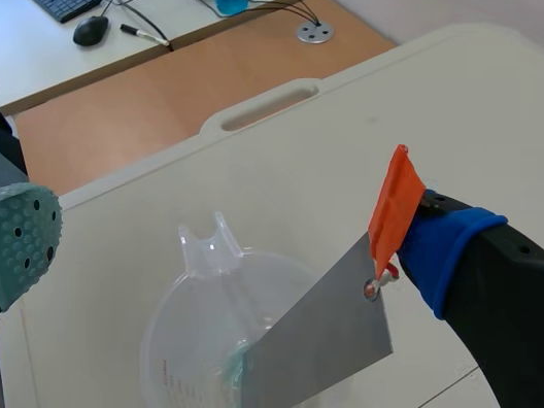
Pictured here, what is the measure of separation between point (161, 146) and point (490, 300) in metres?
0.64

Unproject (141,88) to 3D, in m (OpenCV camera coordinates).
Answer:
(-0.250, -0.223, 0.760)

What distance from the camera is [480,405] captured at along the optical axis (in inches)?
9.53

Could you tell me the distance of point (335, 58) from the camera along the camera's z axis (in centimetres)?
76.5

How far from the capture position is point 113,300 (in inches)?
11.44

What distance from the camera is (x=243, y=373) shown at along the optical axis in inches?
9.70

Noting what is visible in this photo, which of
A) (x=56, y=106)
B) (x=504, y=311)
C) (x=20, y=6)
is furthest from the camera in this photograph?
(x=20, y=6)

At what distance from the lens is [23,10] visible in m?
0.95

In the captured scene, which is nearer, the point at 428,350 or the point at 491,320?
the point at 491,320

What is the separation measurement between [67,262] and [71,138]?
1.524ft

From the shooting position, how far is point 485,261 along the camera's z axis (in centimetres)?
8.1

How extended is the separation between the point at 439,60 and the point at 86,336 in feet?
1.34

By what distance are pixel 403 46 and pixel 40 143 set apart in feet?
2.03

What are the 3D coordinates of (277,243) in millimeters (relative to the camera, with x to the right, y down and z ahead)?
(4, 30, 309)

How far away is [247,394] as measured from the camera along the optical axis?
0.775 ft

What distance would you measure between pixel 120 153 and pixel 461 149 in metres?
0.53

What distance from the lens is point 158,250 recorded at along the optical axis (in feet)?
1.02

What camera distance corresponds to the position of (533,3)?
520mm

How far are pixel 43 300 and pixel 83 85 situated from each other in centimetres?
62.7

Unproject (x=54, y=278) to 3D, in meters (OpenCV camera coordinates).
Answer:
(-0.166, 0.057, 0.302)

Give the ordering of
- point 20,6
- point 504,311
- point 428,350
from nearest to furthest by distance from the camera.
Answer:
point 504,311
point 428,350
point 20,6

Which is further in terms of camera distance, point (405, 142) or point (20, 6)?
point (20, 6)

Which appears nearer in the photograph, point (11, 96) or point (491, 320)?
point (491, 320)
